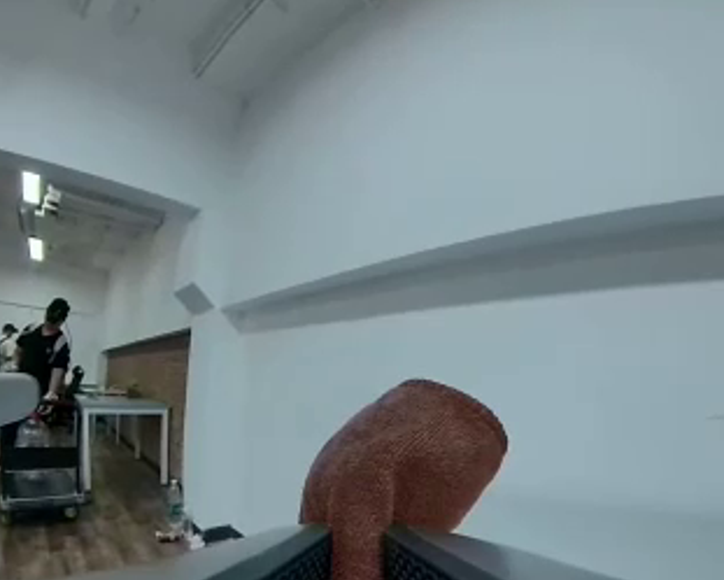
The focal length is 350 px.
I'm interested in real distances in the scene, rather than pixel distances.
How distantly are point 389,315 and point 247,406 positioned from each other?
1.086 m

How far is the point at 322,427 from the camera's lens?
141.7 centimetres

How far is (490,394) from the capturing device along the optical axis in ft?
3.182

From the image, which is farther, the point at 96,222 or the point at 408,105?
the point at 96,222

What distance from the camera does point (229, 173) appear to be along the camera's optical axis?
2226mm

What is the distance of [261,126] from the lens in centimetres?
210.1

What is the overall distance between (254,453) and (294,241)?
1.144 m

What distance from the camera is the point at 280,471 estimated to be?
5.089 ft

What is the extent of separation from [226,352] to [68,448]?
1133mm

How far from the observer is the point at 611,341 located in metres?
0.784

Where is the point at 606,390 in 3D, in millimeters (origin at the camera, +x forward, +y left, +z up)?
(759, -626, -234)

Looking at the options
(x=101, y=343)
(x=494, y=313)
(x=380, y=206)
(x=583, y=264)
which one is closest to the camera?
(x=583, y=264)

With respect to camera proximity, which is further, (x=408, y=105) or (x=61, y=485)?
(x=61, y=485)

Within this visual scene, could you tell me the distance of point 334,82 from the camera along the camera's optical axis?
5.424 feet

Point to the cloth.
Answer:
(366, 560)

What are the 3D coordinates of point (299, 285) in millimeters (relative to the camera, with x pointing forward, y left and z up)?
(1495, 267, 23)

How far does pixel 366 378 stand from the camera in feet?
4.307

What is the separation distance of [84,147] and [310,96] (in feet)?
4.028
